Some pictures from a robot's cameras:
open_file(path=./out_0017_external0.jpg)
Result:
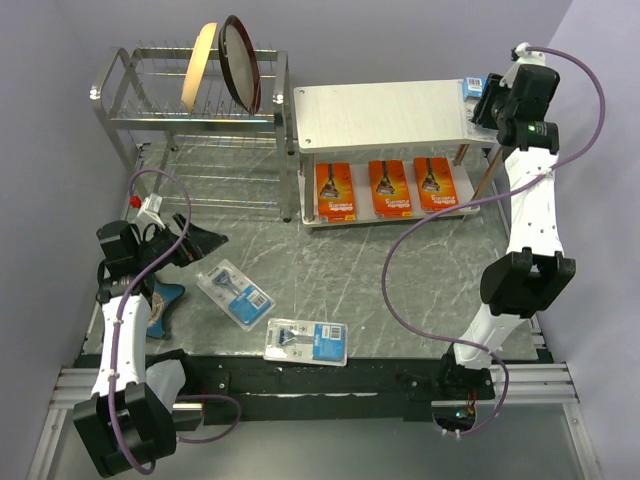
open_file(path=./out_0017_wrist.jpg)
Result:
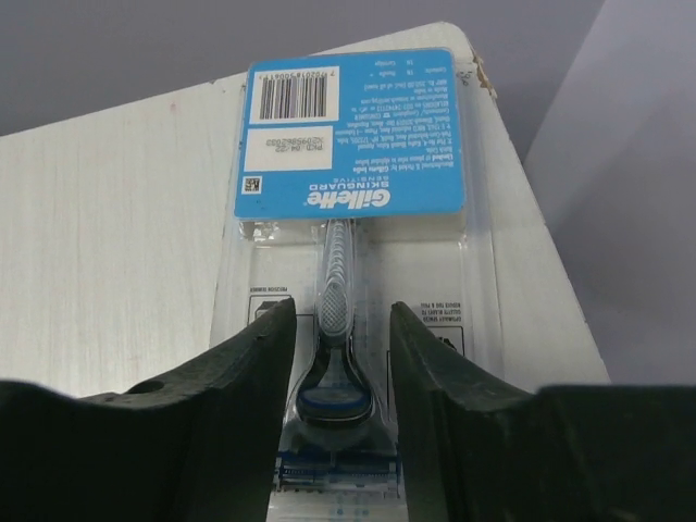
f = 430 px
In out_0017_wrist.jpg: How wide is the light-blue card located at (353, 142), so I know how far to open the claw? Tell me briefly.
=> Best guess: 7.8 cm.
